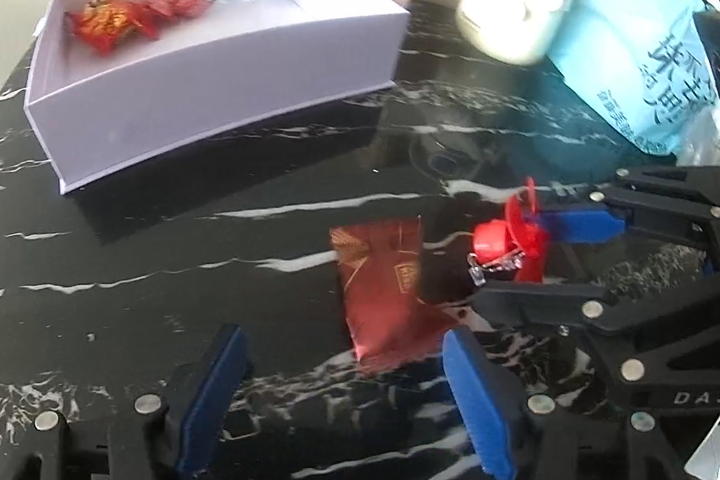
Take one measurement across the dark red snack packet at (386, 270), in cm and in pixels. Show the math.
Real size ~ 6.1 cm
Edges: (373, 222), (411, 360)
Size in the image = sqrt((411 - 373)**2 + (360 - 222)**2) = 143 px
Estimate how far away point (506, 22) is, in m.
0.261
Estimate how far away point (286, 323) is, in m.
0.146
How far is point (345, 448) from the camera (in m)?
0.121
